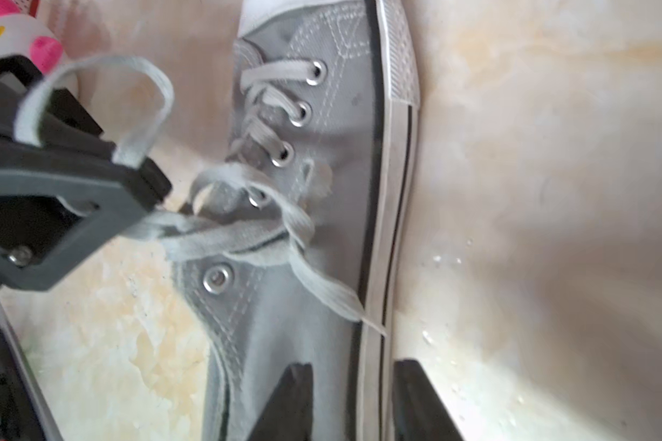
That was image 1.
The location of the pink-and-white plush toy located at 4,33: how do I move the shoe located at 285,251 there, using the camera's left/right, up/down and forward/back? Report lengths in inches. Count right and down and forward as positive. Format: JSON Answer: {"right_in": -11.3, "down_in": -5.9, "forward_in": 7.6}
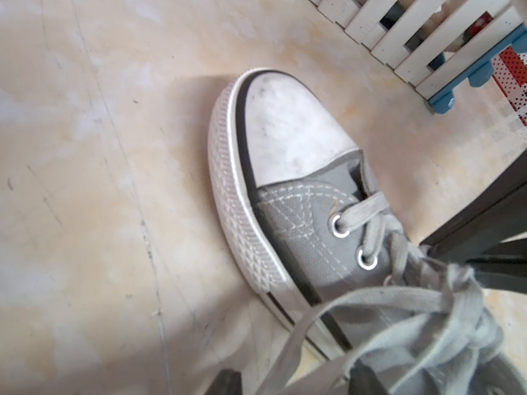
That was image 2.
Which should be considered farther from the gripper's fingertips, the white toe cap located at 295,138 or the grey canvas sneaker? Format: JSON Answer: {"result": "white toe cap"}
